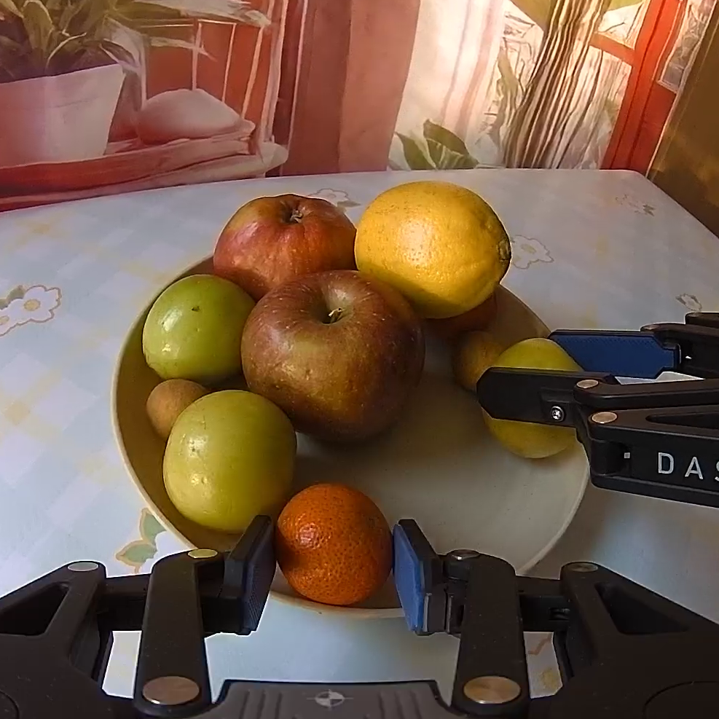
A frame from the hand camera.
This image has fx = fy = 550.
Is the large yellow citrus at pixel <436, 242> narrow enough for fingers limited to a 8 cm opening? yep
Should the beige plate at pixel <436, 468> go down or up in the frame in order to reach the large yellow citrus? up
